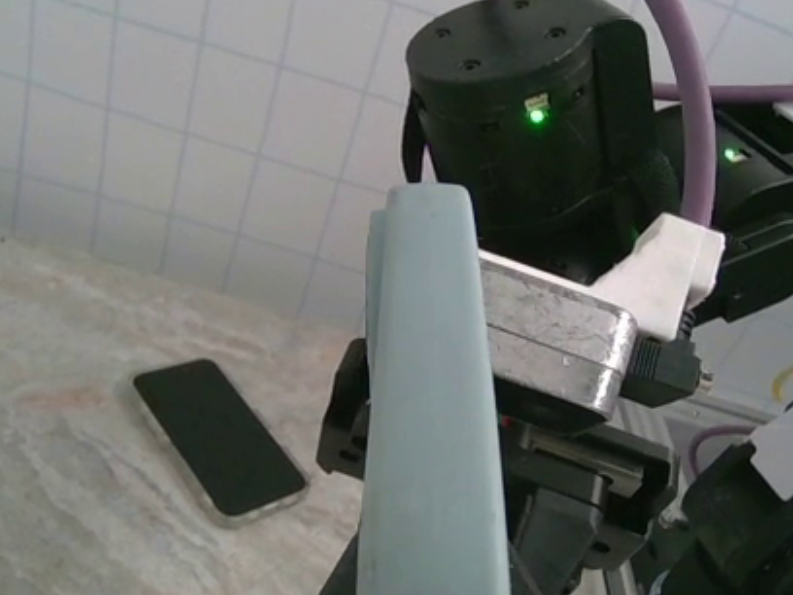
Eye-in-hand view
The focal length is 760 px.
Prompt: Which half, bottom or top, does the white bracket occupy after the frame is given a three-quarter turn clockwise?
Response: top

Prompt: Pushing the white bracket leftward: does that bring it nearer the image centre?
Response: yes

